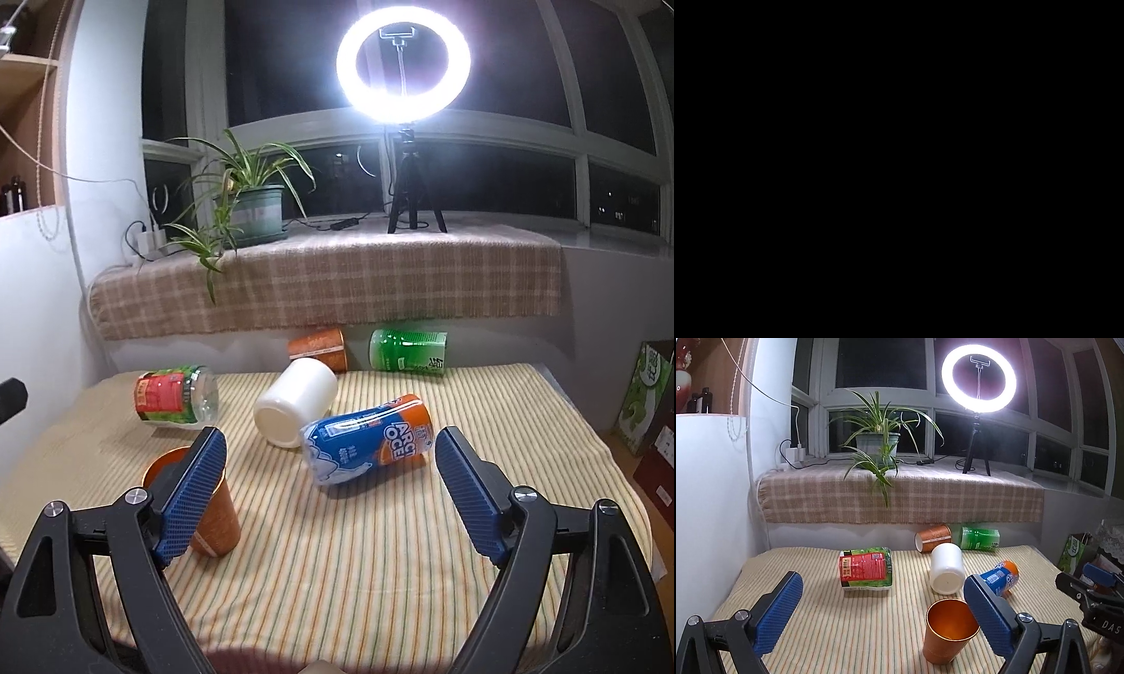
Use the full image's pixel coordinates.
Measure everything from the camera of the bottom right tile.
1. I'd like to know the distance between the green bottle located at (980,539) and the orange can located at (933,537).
14.0 cm
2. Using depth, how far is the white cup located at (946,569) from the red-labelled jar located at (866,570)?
14.5 cm
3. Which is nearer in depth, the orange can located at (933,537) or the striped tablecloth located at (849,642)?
the striped tablecloth
